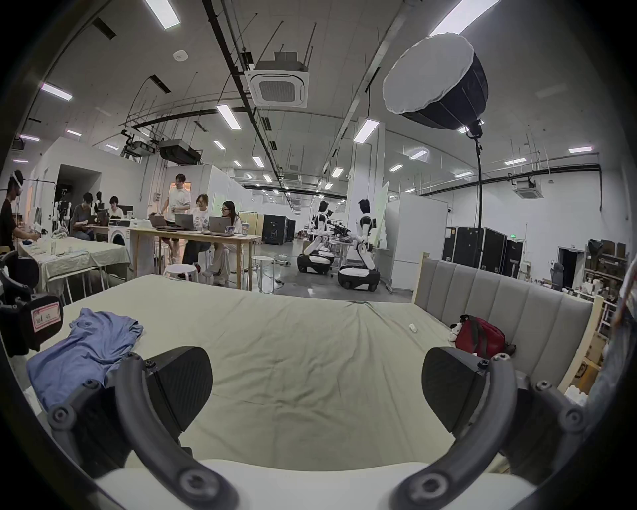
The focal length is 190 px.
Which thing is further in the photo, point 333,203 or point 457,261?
point 333,203

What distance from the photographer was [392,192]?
27.351 ft

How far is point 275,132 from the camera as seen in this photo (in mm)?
6661

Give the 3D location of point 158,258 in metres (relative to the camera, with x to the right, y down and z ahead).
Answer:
(-2.526, 0.045, 2.287)

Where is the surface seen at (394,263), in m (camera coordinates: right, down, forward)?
(1.336, 0.137, 3.142)

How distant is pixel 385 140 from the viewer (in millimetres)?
5990

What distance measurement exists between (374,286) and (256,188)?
7.296 m

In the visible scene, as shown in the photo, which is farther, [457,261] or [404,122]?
[404,122]

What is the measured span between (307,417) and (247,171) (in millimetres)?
9571

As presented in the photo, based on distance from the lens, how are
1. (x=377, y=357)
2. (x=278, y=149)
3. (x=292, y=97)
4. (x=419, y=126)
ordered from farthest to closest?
1. (x=278, y=149)
2. (x=419, y=126)
3. (x=292, y=97)
4. (x=377, y=357)

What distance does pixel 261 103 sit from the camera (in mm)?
2693

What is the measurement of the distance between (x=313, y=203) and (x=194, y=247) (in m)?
6.474

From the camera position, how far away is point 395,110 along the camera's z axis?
0.937 meters

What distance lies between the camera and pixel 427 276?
1.117 metres

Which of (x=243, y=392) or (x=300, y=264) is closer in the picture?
(x=243, y=392)

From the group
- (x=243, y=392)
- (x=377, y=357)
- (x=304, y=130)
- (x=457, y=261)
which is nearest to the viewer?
(x=243, y=392)

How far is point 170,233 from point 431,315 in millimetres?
2522

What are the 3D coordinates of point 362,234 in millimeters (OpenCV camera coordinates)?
(716, -337, 3009)

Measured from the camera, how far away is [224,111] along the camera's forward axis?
3022mm

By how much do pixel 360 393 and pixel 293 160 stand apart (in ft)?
30.921

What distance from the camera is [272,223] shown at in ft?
26.806

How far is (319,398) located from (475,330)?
2.212ft

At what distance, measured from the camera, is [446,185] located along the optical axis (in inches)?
273.84
